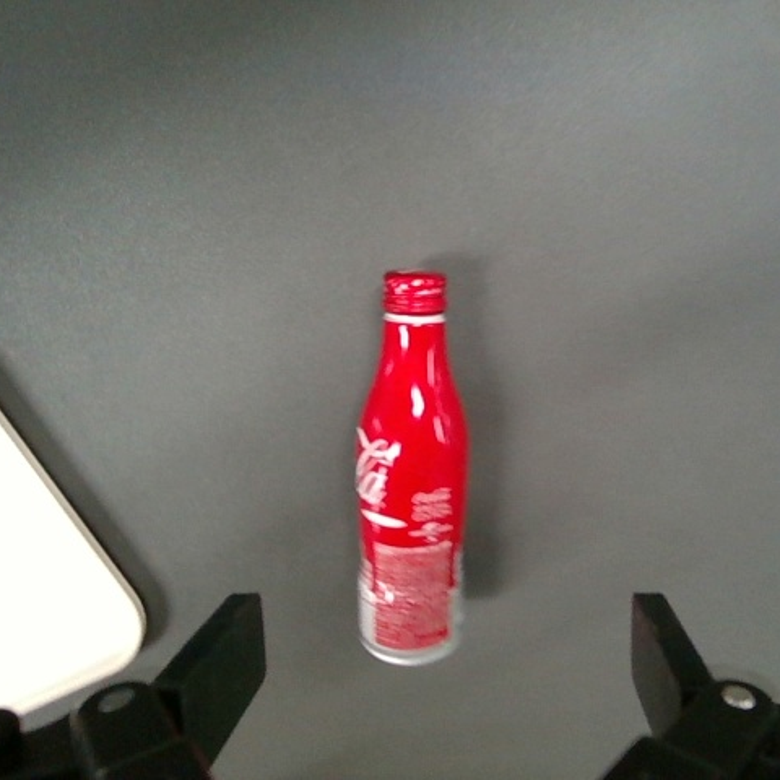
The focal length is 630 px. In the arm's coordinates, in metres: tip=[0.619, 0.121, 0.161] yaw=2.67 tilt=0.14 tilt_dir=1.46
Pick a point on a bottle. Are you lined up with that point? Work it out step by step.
Bottle: at (410, 472)
Spot straight below the gripper: (444, 440)
Offset right in the image ~ -0.014 m
Offset up in the image ~ -0.012 m
Image right, in the arm's axes = (cos(yaw), sin(yaw)) = (cos(2.67), sin(2.67)) = (-0.891, 0.454)
Image up, in the arm's axes = (-sin(yaw), cos(yaw)) = (-0.454, -0.891)
Move = offset right * image right + offset up * image up = -0.014 * (-0.891, 0.454) + (-0.012) * (-0.454, -0.891) = (0.018, 0.004) m
Target = tip + move = (0.619, 0.121) + (0.018, 0.004) = (0.637, 0.125) m
Length of the move = sqrt(0.018**2 + 0.004**2) = 0.018 m
Lined up (within 0.02 m)? 0.018 < 0.02, so yes
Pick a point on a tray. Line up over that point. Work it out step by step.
Tray: at (26, 569)
Spot straight below the gripper: (444, 440)
Offset right in the image ~ -0.219 m
Offset up in the image ~ -0.077 m
Image right, in the arm's axes = (cos(yaw), sin(yaw)) = (cos(2.67), sin(2.67)) = (-0.891, 0.454)
Image up, in the arm's axes = (-sin(yaw), cos(yaw)) = (-0.454, -0.891)
Move = offset right * image right + offset up * image up = -0.219 * (-0.891, 0.454) + (-0.077) * (-0.454, -0.891) = (0.230, -0.031) m
Target = tip + move = (0.619, 0.121) + (0.230, -0.031) = (0.849, 0.090) m
Length of the move = sqrt(0.230**2 + (-0.031)**2) = 0.232 m
Lined up before moving (within 0.02 m)? 0.232 >= 0.02, so no
